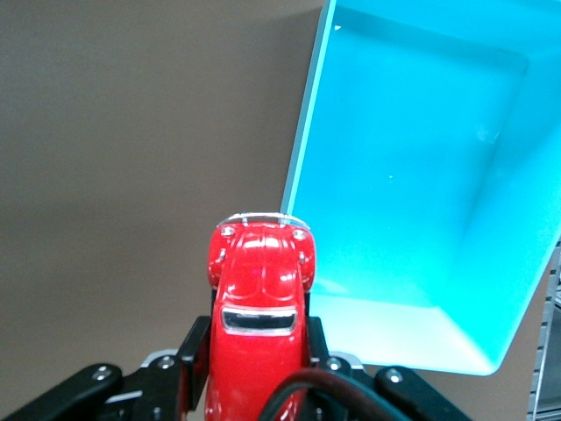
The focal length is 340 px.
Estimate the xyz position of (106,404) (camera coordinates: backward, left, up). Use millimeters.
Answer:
(-102, 53, -59)

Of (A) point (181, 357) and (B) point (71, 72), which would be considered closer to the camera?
(A) point (181, 357)

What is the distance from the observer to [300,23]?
314mm

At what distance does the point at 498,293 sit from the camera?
35.2cm

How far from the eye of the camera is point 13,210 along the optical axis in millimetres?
337

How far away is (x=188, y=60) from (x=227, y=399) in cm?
29.4

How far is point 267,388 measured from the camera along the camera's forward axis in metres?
0.11

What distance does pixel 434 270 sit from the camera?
0.41m

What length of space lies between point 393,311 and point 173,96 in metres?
0.34

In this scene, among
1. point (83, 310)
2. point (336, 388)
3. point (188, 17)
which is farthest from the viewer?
point (83, 310)

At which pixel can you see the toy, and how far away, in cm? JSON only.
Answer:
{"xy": [260, 324], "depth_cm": 11.6}

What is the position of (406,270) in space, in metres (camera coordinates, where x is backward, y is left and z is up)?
(-0.409, -0.149, -0.071)

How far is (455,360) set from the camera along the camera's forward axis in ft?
1.15

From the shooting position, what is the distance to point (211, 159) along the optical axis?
0.34 m

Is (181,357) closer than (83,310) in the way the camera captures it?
Yes

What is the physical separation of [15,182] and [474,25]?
0.47m

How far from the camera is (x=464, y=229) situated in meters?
0.40

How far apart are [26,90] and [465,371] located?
499 millimetres
